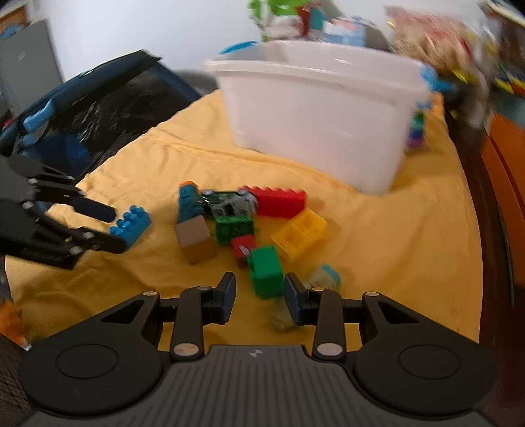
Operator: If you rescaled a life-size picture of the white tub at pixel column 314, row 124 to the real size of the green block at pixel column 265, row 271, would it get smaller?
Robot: yes
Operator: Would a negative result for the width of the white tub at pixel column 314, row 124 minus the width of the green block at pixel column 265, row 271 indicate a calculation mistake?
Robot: yes
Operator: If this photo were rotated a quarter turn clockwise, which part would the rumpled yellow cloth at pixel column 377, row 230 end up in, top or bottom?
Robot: bottom
